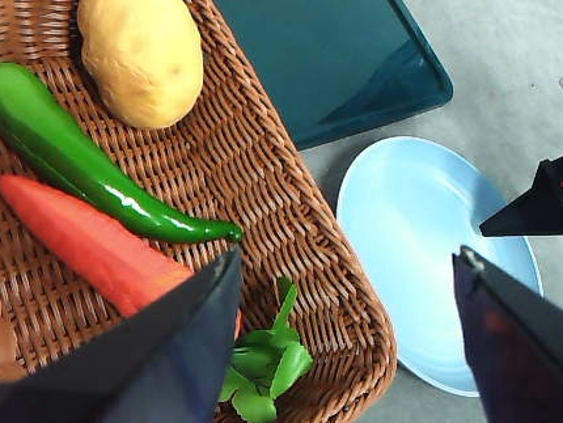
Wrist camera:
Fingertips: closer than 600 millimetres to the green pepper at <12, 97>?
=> yep
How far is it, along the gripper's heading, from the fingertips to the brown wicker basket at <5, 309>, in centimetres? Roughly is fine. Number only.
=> 12
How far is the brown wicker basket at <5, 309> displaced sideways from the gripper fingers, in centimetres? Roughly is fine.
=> 16 left
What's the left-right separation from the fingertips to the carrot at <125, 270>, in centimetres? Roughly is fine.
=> 11 left
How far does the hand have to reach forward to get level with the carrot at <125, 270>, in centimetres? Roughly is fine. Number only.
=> 13
